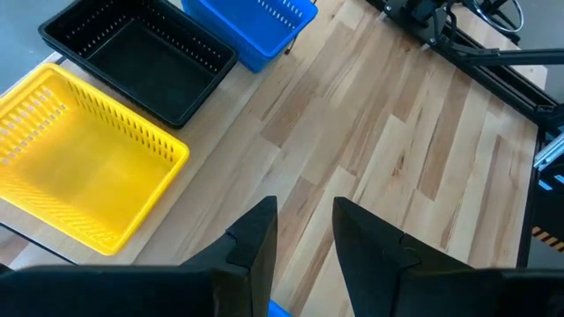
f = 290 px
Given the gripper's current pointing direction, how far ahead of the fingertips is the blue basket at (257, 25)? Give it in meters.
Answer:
Approx. 0.386m
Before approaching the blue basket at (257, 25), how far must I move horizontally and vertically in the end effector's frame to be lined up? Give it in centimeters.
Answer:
5.3cm left, 10.3cm up
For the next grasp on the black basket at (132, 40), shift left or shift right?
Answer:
Left
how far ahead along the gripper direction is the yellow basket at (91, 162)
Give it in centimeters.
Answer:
Approx. 22.6cm
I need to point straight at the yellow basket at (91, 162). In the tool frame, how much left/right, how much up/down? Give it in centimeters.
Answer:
24.6cm left, 6.4cm down
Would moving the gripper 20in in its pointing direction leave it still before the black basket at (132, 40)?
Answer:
No
